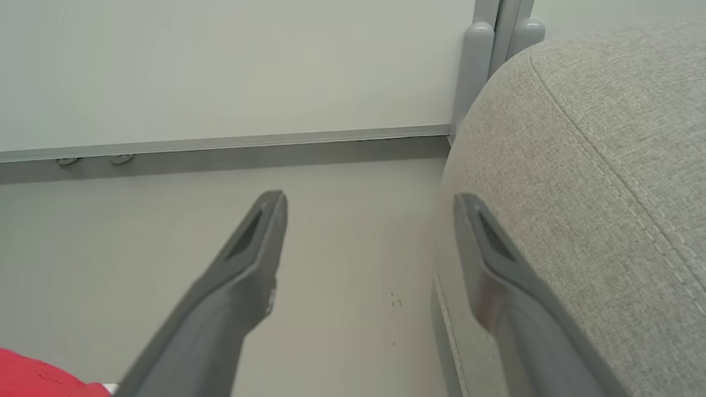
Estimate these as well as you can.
Point [431, 252] appears at a camera distance of 56.7 centimetres.
Comparing point [529, 238] with point [243, 396], the nearer to the camera is point [529, 238].
The distance from the camera to point [524, 16] is 53.1 centimetres.
The distance between the lens and point [464, 373] is 32.5 centimetres.
